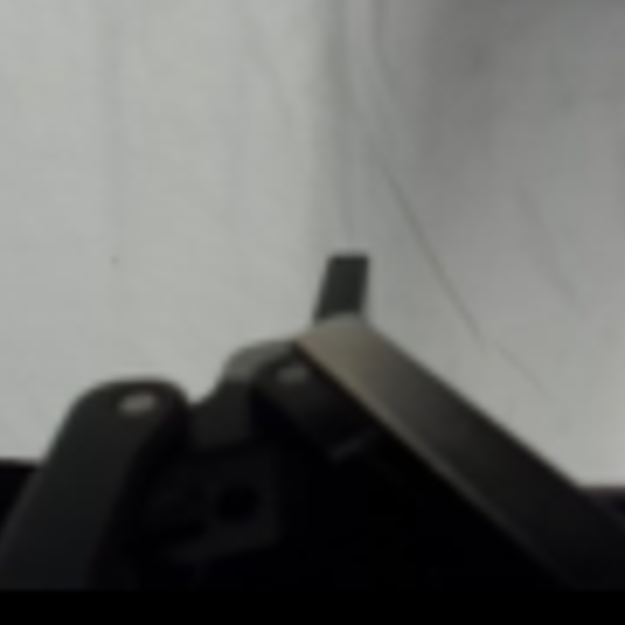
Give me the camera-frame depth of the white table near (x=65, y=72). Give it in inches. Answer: 14.3 inches from the camera.
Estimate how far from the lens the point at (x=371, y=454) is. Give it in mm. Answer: 97 millimetres, roughly.
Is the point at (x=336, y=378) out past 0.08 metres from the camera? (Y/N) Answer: Y
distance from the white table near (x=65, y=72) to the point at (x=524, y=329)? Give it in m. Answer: Roughly 0.236 metres in a straight line.
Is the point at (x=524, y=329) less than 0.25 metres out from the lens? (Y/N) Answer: N
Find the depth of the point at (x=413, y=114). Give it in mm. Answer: The depth is 349 millimetres.
